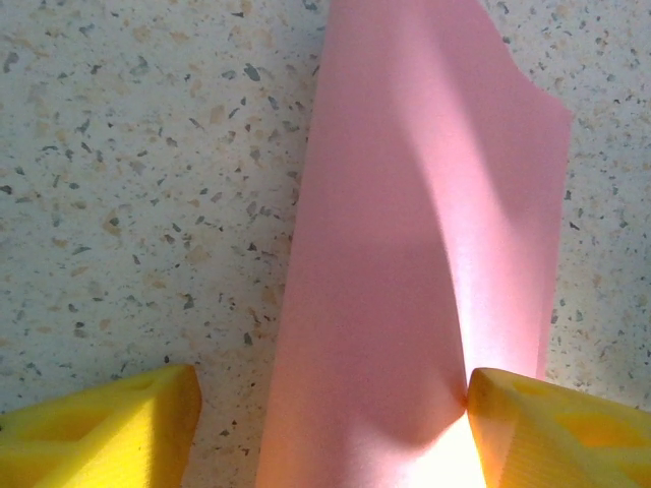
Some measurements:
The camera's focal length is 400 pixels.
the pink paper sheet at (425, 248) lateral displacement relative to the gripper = right: 0.024 m
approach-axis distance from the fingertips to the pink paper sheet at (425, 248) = 0.023 m
